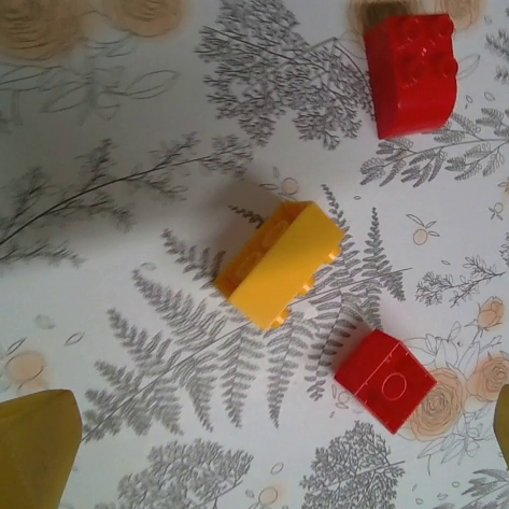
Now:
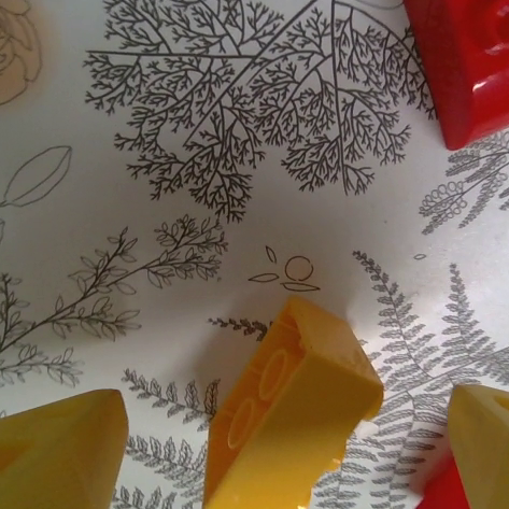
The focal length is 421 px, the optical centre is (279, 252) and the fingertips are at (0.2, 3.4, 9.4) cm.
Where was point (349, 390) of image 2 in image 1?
[325, 228]
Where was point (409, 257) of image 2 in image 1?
[351, 196]
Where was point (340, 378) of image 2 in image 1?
[322, 222]
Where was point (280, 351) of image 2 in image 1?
[280, 222]
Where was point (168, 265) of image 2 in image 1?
[214, 162]
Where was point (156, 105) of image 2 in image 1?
[232, 67]
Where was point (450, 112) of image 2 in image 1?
[383, 116]
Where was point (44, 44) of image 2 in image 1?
[183, 14]
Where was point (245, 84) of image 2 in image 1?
[282, 71]
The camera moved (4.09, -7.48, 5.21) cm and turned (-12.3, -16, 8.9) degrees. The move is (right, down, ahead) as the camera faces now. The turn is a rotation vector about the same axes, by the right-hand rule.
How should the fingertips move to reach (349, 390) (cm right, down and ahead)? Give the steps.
In image 1: (325, 228)
Lens distortion: small
Without the rotation = (325, 228) rotated by (12.3, 16, -8.9) degrees = (443, 111)
Disparity in y = 111 - 390 = -279 px
Pixels from centre = 111 - 252 = -141 px
Depth = (focal length × move down - pixels from centre × move ahead) / disparity = (421 × (-7.48) - (-141) × 5.21) / (-279) = (-3149.08 - (-734.61)) / (-279) = -2414.47 / (-279) = 8.7 cm
Right of the camera = (x - centre x) × depth / focal length = (349 - 279) × 8.7 / 421 = 1.4 cm
Down from the camera = (y - centre y) × depth / focal length = (390 - 252) × 8.7 / 421 = 2.9 cm
From the fingertips = (right, down, depth) - fingertips = (1.4, 2.9, 8.7) - (0.2, 3.4, 9.4) = (1.2, -0.5, -0.7) cm
Is that point where the fingertips would close? yes
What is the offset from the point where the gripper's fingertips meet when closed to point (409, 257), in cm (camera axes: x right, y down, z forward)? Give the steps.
In image 1: (351, 196)
Lens distortion: small
Without the rotation = (351, 196) rotated by (12.3, 16, -8.9) degrees = (471, 67)
Disparity in y = 67 - 257 = -190 px
Pixels from centre = 67 - 252 = -185 px
Depth = (focal length × move down - pixels from centre × move ahead) / disparity = (421 × (-7.48) - (-185) × 5.21) / (-190) = (-3149.08 - (-963.85)) / (-190) = -2185.23 / (-190) = 11.5 cm
Right of the camera = (x - centre x) × depth / focal length = (409 - 279) × 11.5 / 421 = 3.6 cm
Down from the camera = (y - centre y) × depth / focal length = (257 - 252) × 11.5 / 421 = 0.1 cm
From the fingertips = (right, down, depth) - fingertips = (3.6, 0.1, 11.5) - (0.2, 3.4, 9.4) = (3.4, -3.3, 2.1) cm
Is that point where the fingertips would close? no
